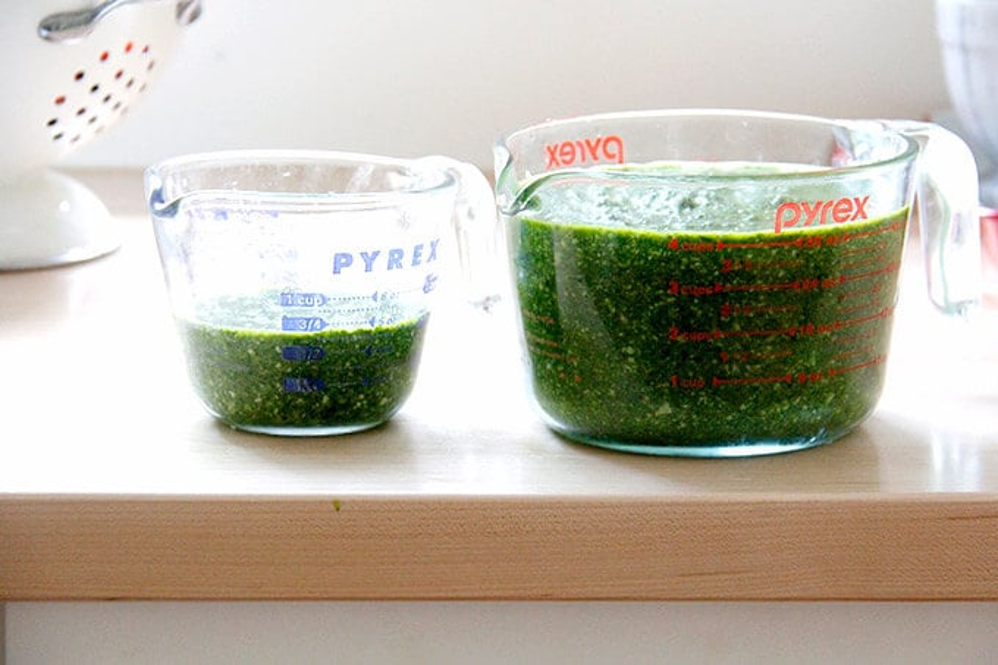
How far away does the pyrex logo @ x=386, y=257 sit from the point where this was shot, in mm?
930 mm

How far away does the large glass measuring cup @ x=725, y=269 sit from the point where this was shot, in mm?
883 mm

How far away does the glass measuring cup handle @ x=947, y=216 sit from the point where this was shot, in mm?
965 mm

How far away does the green pesto @ x=708, y=329 sit from the point where this was shot, in mm?
889 mm

How far away does the surface at x=797, y=375 sit from the point where this was shot, in mm?
900 mm

How far away does the surface at x=529, y=153 sit from the point where this was shot, in mm?
980 mm

I want to know how far the surface at x=658, y=195 is from the camera. Use mm.
890 mm

what's the real distance the surface at x=529, y=153 to the glass measuring cup handle @ x=947, y=216
Use mm.
160 mm

